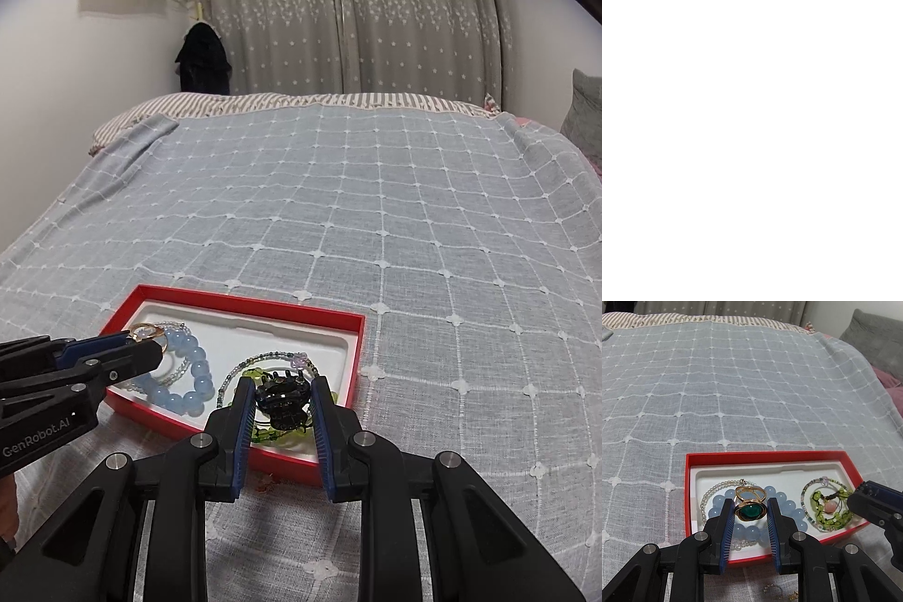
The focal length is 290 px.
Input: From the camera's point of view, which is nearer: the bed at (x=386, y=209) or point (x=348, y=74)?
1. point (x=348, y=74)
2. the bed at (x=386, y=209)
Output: 2. the bed at (x=386, y=209)
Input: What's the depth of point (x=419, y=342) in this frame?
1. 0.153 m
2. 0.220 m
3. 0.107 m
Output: 2. 0.220 m
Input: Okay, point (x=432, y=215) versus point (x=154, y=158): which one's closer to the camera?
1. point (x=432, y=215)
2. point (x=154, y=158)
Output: 1. point (x=432, y=215)
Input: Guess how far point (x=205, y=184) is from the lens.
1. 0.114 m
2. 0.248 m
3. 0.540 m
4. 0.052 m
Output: 3. 0.540 m
